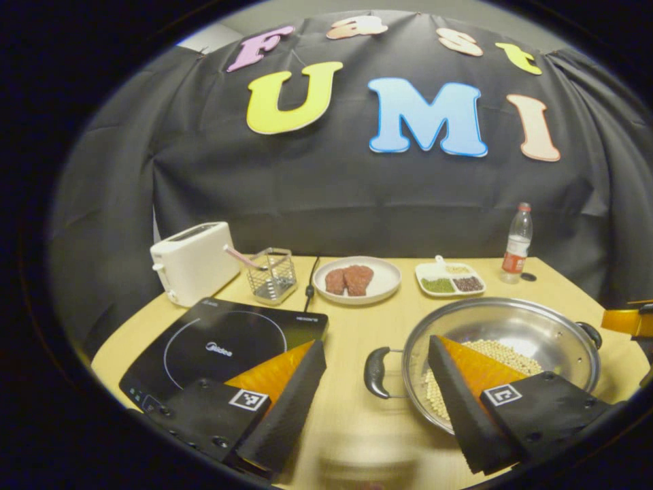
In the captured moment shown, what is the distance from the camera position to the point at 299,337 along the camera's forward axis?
0.294m

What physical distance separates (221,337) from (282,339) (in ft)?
0.354

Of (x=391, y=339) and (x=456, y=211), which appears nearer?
(x=391, y=339)

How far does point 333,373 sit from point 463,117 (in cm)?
80.1

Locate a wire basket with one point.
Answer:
(272, 273)

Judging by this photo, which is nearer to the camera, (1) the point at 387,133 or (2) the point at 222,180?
(1) the point at 387,133

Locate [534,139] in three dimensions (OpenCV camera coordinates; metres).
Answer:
(0.645, -0.410, 0.374)

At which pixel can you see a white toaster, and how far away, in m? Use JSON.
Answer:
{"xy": [192, 262], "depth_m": 0.463}

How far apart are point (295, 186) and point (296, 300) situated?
0.400 m

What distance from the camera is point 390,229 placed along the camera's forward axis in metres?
0.641

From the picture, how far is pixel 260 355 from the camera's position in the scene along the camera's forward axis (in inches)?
10.17

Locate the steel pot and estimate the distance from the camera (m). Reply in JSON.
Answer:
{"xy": [532, 333], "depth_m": 0.192}

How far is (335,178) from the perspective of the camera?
25.08 inches

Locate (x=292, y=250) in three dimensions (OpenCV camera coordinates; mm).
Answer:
(-119, 23, 757)

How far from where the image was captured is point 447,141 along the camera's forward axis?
0.503 meters

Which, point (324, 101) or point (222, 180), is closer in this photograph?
point (324, 101)

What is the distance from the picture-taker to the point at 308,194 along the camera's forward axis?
673 millimetres

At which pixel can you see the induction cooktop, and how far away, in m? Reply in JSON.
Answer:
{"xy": [220, 337], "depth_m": 0.295}

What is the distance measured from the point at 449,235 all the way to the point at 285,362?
635 millimetres

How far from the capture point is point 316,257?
2.390 ft

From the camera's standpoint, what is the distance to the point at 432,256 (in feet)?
2.065
